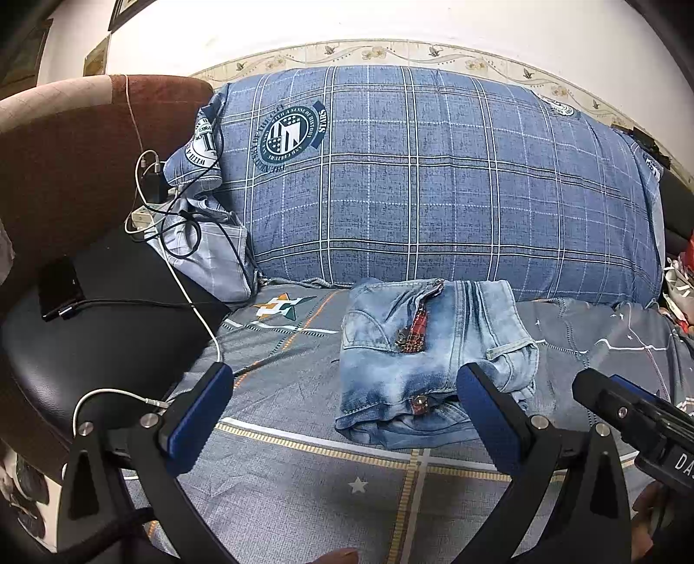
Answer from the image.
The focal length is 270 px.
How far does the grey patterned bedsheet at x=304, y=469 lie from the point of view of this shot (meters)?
0.198 m, roughly.
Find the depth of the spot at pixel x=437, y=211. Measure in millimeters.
Somewhere near 423 mm.
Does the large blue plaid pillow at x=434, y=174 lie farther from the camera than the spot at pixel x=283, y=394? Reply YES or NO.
YES
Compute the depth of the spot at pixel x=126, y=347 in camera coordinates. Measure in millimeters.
I'd estimate 238 mm.
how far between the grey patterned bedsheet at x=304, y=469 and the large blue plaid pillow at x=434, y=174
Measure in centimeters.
45.9 cm
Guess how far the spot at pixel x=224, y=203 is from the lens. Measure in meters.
I'd say 0.478 m.
